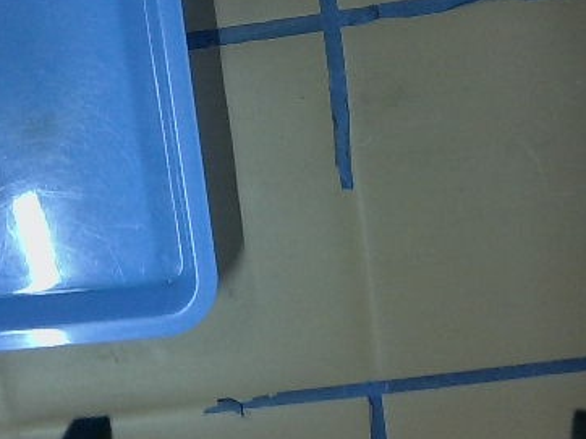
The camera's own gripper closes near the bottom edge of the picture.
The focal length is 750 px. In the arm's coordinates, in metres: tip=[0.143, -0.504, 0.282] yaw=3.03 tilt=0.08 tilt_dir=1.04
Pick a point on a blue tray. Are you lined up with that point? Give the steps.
Blue tray: at (4, 17)
Where the gripper would land: (318, 163)
Gap right in the picture ≈ -0.180 m
Gap up in the picture ≈ 0.092 m
Picture right, in the arm's axes = (cos(yaw), sin(yaw)) = (cos(3.03), sin(3.03)) = (-0.994, 0.111)
Picture up, in the arm's axes = (-sin(yaw), cos(yaw)) = (-0.111, -0.994)
Move = gap right * picture right + gap up * picture up = -0.180 * (-0.994, 0.111) + 0.092 * (-0.111, -0.994) = (0.169, -0.111) m
New position = tip + move = (0.143, -0.504) + (0.169, -0.111) = (0.312, -0.615) m
Distance to move = sqrt(0.169^2 + (-0.111)^2) = 0.202 m
Lined up (within 0.02 m)? 0.202 >= 0.02, so no
